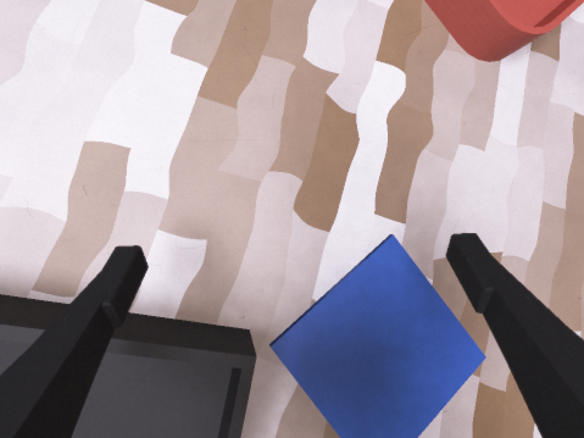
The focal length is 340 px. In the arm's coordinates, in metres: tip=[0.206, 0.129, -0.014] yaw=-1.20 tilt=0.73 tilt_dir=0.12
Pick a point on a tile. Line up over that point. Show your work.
Tile: at (379, 355)
Spot straight below the gripper: (274, 243)
Offset right in the picture ~ 0.046 m
Offset up in the picture ~ -0.053 m
Picture right, in the arm's axes = (cos(yaw), sin(yaw)) = (cos(-1.20), sin(-1.20)) = (0.362, -0.932)
Picture up, in the arm's axes = (-sin(yaw), cos(yaw)) = (0.932, 0.362)
Move = offset right * picture right + offset up * picture up = 0.046 * (0.362, -0.932) + (-0.053) * (0.932, 0.362) = (-0.033, -0.062) m
Target = tip + move = (0.206, 0.129) + (-0.033, -0.062) = (0.173, 0.067) m
Length of the move = sqrt((-0.033)**2 + (-0.062)**2) = 0.070 m
Already lined up (within 0.02 m)? 0.070 >= 0.02, so no
